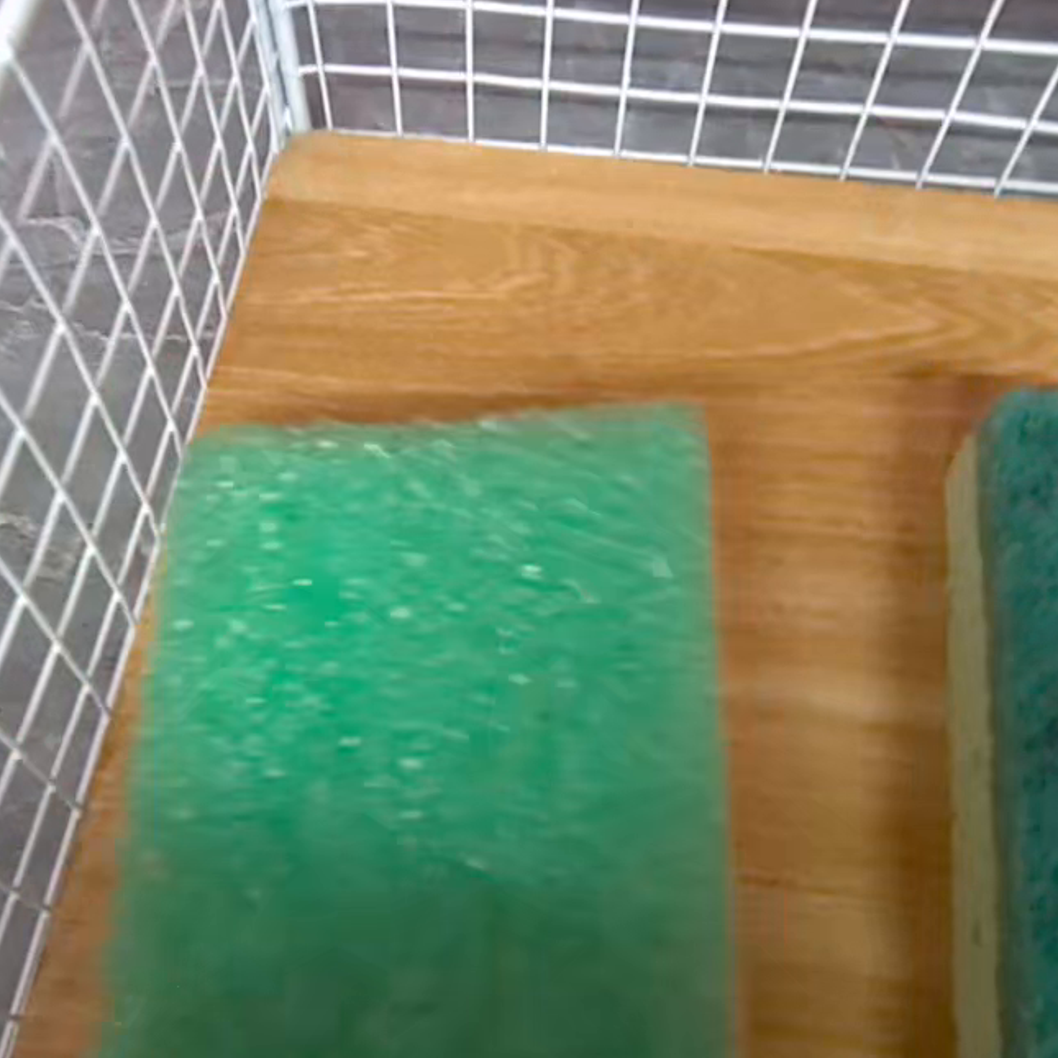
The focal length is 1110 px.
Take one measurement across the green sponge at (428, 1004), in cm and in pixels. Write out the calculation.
Actual size: about 6.6 cm
Edges: (115, 1004), (732, 1004)
Size in pixels = 732 - 115 = 617 px
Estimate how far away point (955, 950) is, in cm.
13.5
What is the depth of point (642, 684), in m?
0.132
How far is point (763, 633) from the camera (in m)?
0.153
